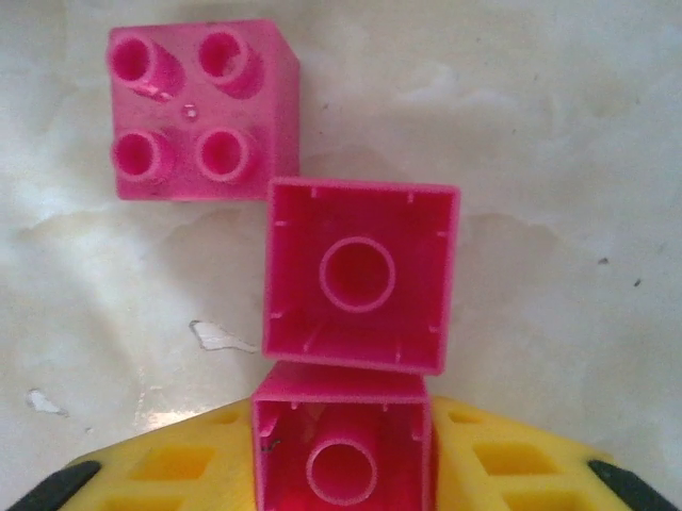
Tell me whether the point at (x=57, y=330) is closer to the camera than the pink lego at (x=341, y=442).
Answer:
No.
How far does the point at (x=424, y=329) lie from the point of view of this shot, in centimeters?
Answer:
7.8 cm.
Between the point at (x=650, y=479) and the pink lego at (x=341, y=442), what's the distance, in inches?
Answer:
2.9 in.
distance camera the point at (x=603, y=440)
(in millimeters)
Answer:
91 mm.
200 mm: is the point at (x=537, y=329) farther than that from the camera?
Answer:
No.
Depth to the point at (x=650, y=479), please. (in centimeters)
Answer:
9.1 cm.
